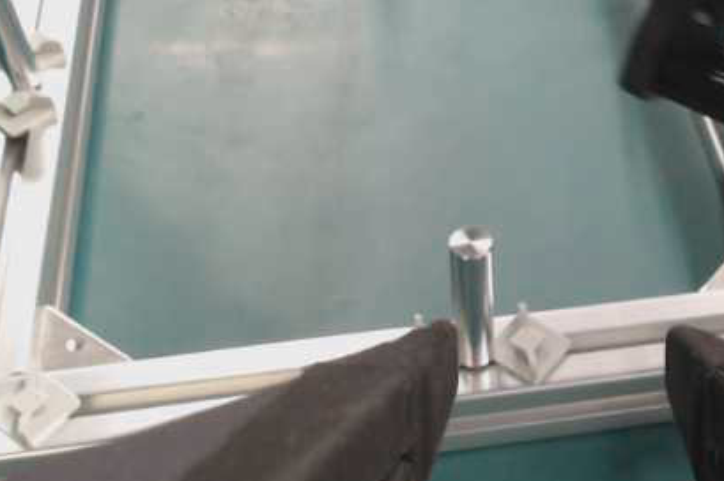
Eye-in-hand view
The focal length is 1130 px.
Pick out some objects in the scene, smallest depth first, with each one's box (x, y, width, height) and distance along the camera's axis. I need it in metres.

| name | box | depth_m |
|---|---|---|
| silver metal cylinder | [448, 226, 46, 144] | 0.307 |
| metal corner bracket | [32, 306, 99, 65] | 0.353 |

